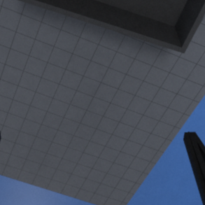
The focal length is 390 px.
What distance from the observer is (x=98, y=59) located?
1.262 feet

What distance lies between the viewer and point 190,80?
0.397 m

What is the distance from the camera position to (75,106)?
419mm

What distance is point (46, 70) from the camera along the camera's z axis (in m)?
0.393

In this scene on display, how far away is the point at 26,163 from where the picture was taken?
46.9 centimetres

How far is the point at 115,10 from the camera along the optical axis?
34.4 cm

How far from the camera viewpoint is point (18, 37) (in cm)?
37.3

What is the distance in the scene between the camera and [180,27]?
0.342 m

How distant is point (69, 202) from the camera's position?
1.668 feet
